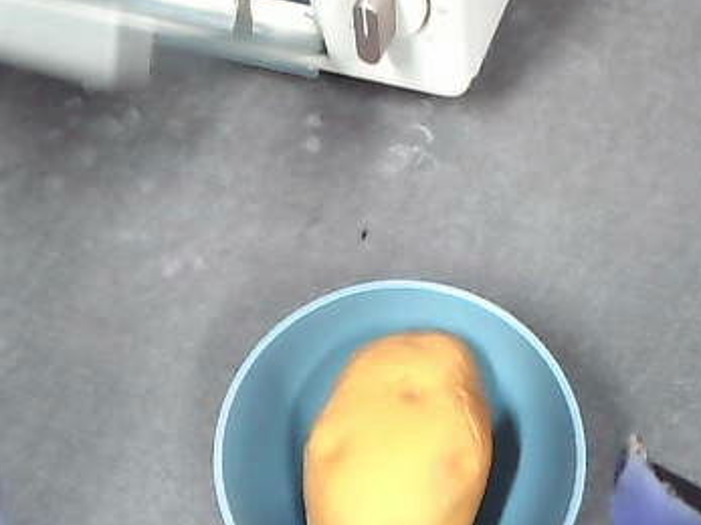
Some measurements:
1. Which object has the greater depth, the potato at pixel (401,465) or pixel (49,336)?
pixel (49,336)
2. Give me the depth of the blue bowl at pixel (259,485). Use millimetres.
316
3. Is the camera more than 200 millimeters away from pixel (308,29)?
Yep.
